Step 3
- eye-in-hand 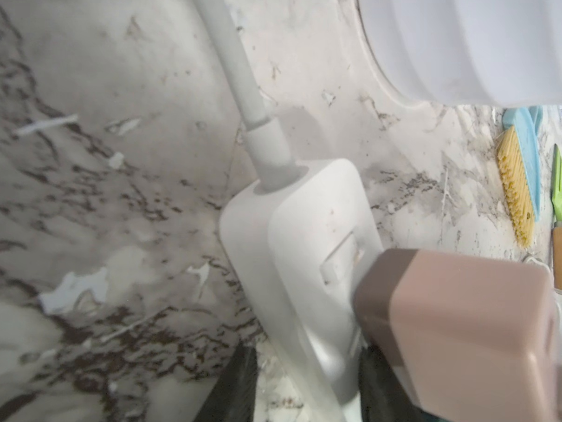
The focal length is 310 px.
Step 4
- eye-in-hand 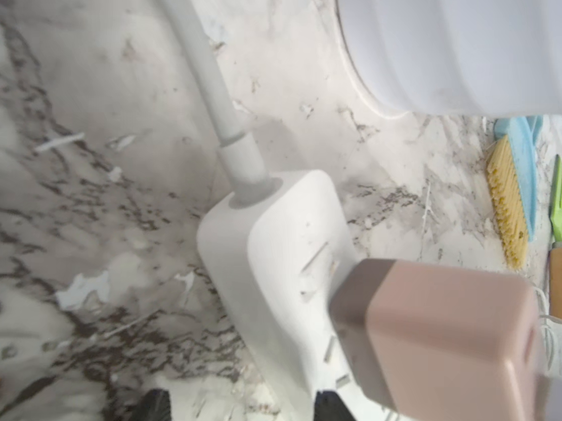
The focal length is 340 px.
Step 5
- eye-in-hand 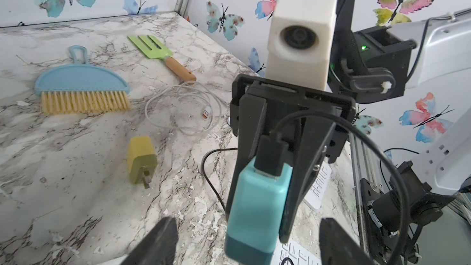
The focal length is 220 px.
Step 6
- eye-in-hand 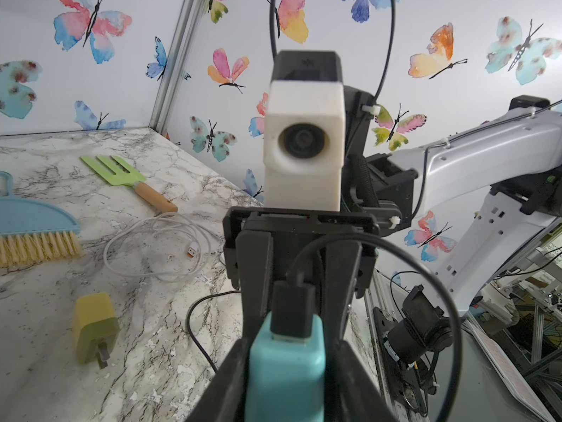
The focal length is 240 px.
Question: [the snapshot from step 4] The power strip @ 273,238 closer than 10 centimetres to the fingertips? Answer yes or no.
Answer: yes

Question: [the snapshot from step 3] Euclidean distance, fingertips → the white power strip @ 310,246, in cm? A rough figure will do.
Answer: 4 centimetres

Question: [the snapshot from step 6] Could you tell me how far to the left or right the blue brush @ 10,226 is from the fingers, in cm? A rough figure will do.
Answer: left by 32 centimetres

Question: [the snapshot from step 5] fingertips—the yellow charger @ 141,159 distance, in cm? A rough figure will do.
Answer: 23 centimetres

